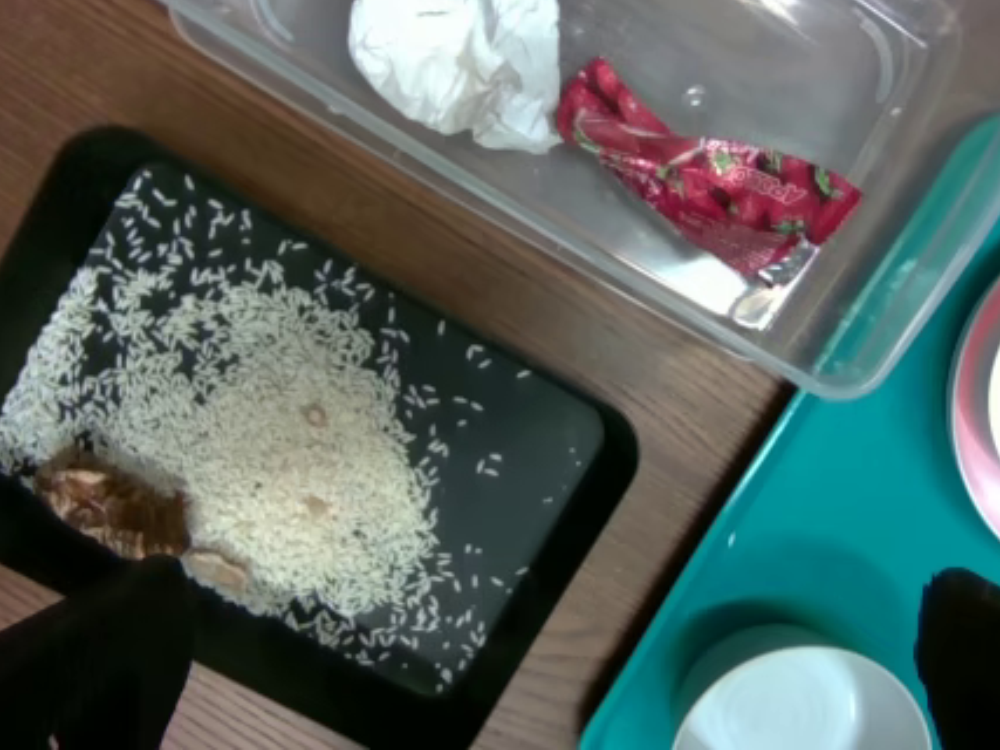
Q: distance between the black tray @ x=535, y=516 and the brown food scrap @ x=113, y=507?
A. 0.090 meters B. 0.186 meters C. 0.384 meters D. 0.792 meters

B

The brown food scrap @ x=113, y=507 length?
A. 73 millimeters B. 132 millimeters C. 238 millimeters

A

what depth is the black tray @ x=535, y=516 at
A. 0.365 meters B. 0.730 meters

A

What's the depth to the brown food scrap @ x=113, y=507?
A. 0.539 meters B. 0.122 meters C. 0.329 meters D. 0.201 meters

C

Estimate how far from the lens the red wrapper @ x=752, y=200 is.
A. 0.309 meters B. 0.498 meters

A

